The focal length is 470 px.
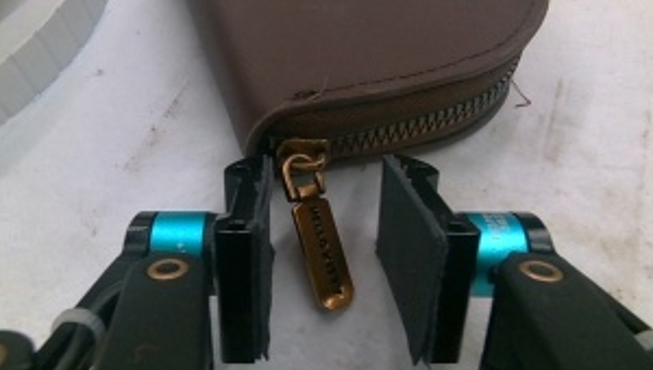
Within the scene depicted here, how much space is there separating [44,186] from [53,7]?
0.181 feet

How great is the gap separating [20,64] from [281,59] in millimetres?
79

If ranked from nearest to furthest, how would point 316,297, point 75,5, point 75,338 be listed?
point 75,338
point 316,297
point 75,5

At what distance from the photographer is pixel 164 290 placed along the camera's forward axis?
63 millimetres

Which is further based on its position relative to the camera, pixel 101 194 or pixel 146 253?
pixel 101 194

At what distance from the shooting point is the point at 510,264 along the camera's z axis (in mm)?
72

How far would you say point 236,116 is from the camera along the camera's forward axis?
10.7 cm

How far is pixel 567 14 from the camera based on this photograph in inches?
6.12

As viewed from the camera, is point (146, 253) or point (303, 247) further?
point (303, 247)

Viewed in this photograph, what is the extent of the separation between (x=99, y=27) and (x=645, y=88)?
0.164 m

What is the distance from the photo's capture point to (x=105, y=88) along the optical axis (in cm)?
13.4

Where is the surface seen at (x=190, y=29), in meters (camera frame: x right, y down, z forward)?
(-0.043, -0.050, 0.148)

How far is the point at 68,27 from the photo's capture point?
137mm

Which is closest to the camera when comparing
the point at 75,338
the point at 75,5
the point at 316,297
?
the point at 75,338

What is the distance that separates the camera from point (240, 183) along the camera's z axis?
0.084 metres

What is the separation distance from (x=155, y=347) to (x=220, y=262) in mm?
20

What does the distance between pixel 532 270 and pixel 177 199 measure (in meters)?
0.082

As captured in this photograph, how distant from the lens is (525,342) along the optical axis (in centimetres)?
6.3

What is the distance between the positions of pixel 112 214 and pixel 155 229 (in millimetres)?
44

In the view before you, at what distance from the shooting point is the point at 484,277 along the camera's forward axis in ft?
0.258

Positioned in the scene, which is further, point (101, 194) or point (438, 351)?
point (101, 194)

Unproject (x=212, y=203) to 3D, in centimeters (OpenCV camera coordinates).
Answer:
(-2.9, 0.5, 11.6)

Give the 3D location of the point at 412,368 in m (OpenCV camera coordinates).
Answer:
(0.017, 0.038, 0.098)
